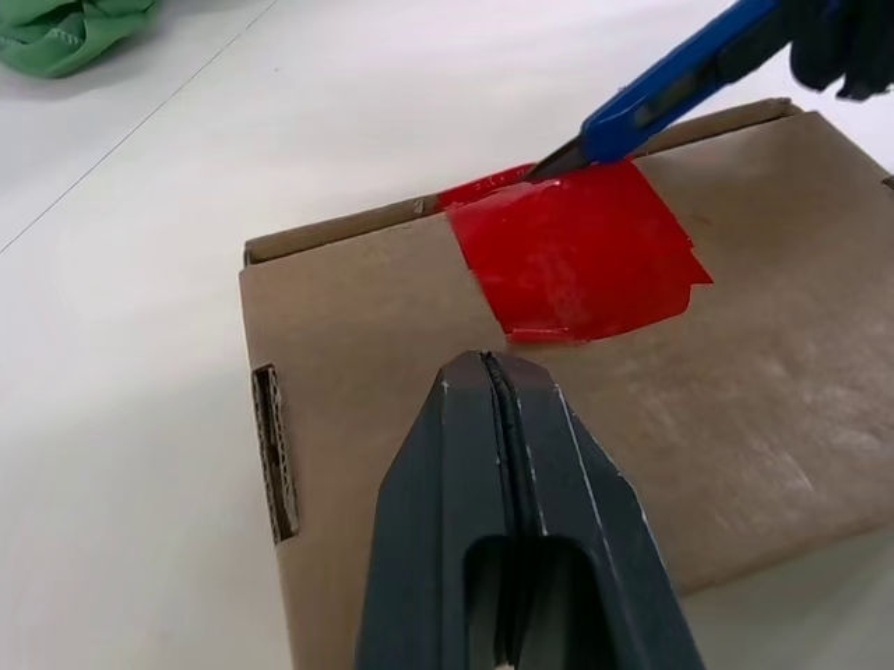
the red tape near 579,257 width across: 50 mm
